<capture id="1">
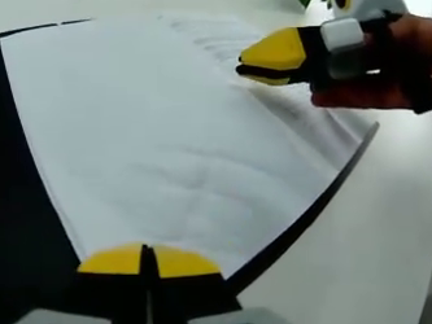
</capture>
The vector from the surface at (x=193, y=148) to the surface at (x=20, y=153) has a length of 0.111 m.
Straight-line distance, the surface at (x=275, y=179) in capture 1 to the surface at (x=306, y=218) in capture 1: 0.036 m.
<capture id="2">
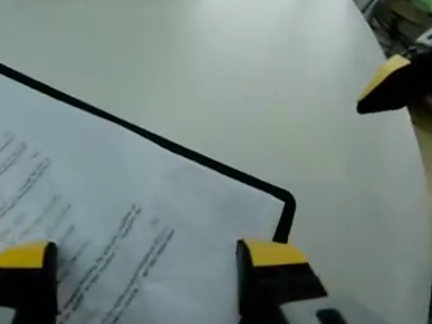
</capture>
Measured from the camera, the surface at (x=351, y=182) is 0.193 m away.
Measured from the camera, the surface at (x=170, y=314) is 0.106 m away.
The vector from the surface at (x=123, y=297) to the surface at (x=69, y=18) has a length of 0.330 m.
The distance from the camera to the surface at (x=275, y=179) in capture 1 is 0.183 m.
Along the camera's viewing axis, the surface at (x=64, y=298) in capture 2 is 0.098 m out.
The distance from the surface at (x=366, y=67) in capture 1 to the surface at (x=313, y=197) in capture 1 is 0.116 m.
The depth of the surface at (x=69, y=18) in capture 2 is 0.276 m.
